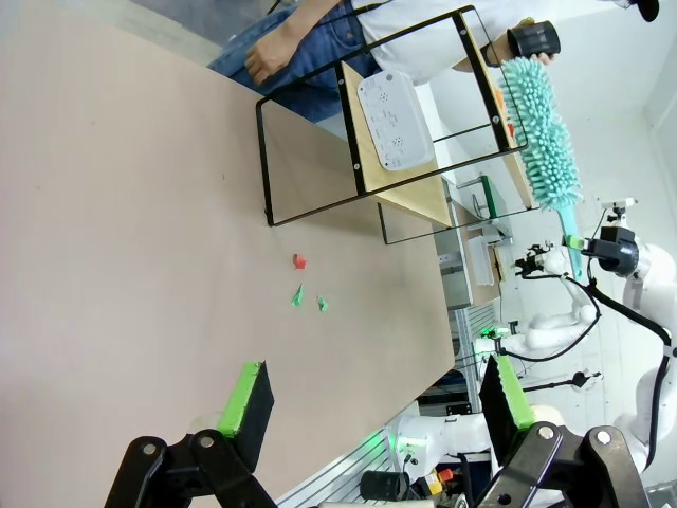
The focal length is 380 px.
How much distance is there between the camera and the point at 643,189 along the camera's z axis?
8.623 ft

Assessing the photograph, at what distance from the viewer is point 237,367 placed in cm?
43.5

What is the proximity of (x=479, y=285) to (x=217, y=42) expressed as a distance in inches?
76.01

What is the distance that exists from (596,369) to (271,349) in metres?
3.45

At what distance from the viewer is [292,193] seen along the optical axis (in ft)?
2.00

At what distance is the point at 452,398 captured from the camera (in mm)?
2280

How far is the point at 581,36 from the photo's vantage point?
5.647 ft

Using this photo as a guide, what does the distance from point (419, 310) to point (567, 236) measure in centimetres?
46.2

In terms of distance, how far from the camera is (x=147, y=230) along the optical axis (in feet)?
1.21

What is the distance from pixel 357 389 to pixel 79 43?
66.4 centimetres

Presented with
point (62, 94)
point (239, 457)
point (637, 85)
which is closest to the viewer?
point (239, 457)

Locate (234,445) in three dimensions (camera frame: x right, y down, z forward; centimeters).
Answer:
(-2.9, 5.2, 9.6)

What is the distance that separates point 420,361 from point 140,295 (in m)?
0.74

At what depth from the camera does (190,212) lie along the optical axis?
42.5 cm

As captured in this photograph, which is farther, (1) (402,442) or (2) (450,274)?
(2) (450,274)

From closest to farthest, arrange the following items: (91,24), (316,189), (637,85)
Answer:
(91,24), (316,189), (637,85)

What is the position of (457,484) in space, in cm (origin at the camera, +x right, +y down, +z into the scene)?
(39.6, 74.6, 108.1)

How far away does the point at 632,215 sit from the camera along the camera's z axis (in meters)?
2.70

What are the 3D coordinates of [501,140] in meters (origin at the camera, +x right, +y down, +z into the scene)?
(0.176, -0.129, 0.375)

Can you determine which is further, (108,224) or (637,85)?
(637,85)

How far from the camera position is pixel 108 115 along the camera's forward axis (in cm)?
34.0

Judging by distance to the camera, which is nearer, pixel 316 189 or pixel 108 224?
pixel 108 224

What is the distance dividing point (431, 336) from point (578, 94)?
259.7 centimetres
